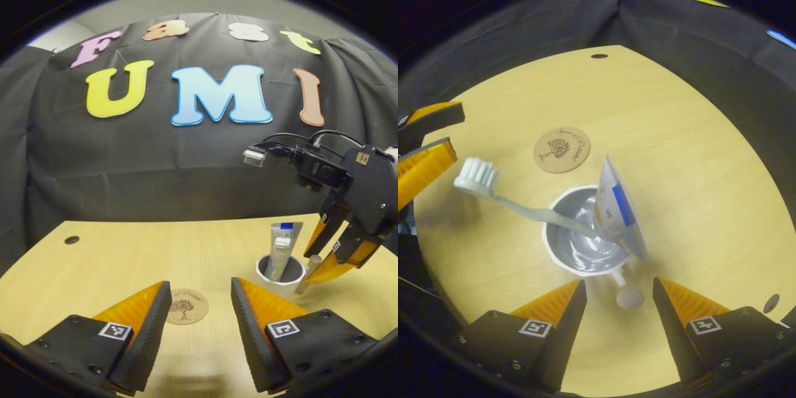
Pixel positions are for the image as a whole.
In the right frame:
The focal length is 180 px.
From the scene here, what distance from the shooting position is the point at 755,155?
0.790 ft

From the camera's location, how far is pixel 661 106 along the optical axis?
28.8cm

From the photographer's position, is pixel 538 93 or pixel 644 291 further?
pixel 538 93

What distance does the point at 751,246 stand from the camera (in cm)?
19.3

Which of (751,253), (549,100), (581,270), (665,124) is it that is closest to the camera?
(581,270)

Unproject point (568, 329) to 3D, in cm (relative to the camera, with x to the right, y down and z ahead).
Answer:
(-2.1, 8.7, 7.6)

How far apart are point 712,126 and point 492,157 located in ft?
1.425

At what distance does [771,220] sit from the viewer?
19.9 cm

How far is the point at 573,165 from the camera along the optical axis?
0.265 meters

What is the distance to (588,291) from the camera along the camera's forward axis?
0.206 m

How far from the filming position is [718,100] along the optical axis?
286 mm

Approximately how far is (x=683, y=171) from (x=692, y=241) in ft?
0.398

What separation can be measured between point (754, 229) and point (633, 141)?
0.266m

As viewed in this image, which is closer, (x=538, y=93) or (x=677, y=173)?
(x=677, y=173)

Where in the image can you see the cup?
(584, 266)

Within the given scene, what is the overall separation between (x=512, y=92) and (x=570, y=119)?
0.791 feet

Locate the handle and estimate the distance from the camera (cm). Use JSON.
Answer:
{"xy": [630, 298], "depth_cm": 11.2}

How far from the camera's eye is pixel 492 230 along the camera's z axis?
0.246m

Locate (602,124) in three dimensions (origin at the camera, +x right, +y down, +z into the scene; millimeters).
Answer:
(6, -148, 286)
